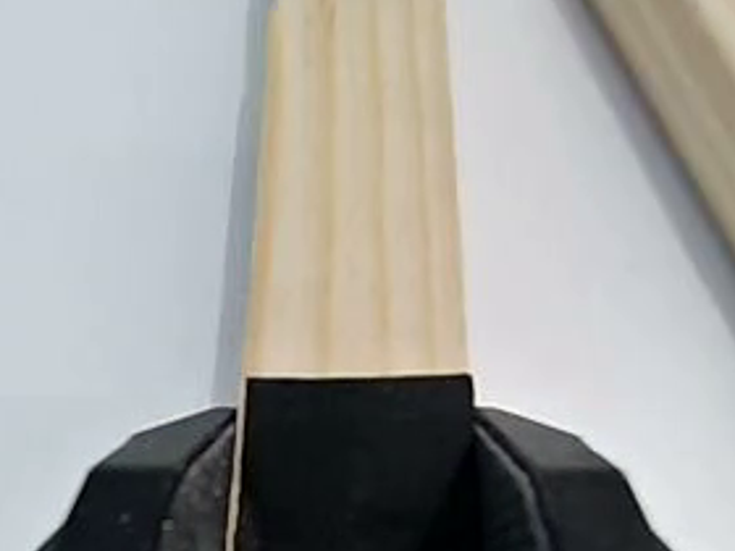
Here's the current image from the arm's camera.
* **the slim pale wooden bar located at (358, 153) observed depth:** 11.8 cm
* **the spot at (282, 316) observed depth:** 10.1 cm
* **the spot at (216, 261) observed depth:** 13.4 cm
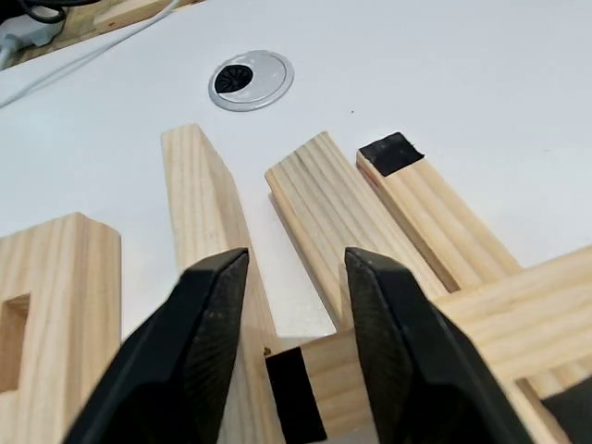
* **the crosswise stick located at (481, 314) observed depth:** 9.2 cm
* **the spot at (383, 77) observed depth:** 17.4 cm
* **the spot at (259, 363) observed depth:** 9.3 cm
